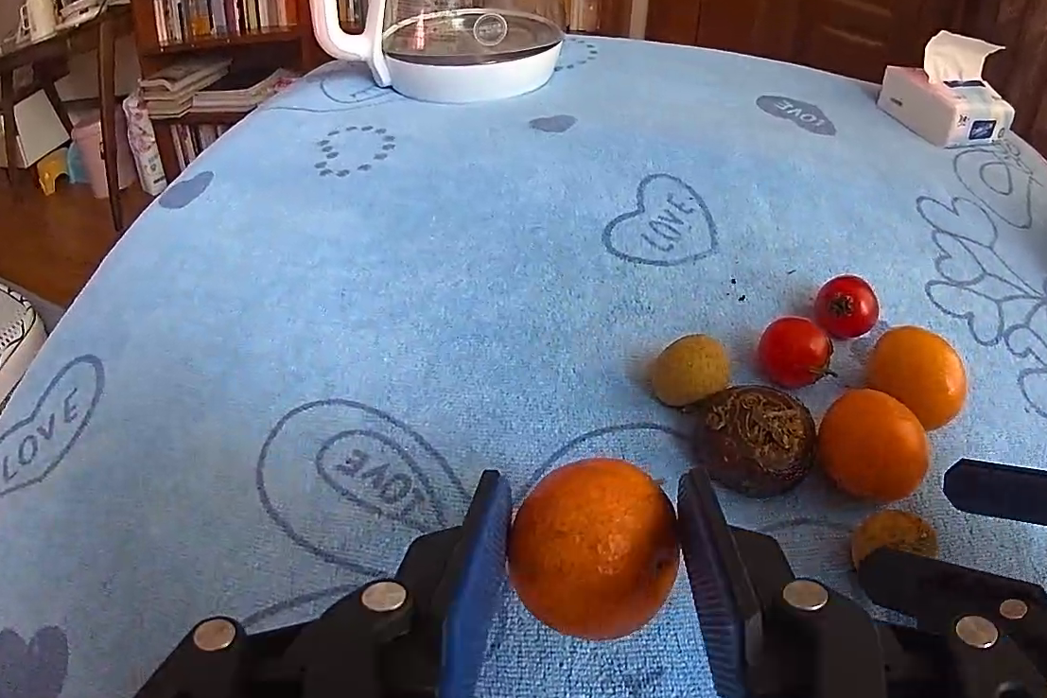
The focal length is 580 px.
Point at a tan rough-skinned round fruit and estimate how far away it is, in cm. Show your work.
Location: (691, 367)
Edges: (652, 387), (725, 352)
Size in the image = √((725 − 652)² + (387 − 352)²) = 81 px
Physical size ≈ 2.9 cm
Distance from the camera = focal length × physical size ÷ size in the image = 580 × 2.9 ÷ 81 = 20.8 cm
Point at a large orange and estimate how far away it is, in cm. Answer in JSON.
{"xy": [591, 547], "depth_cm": 10.6}
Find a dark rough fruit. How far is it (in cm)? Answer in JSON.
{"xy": [754, 436], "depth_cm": 17.8}
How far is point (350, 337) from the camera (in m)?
0.216
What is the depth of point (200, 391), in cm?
18.3
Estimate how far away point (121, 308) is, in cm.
20.5
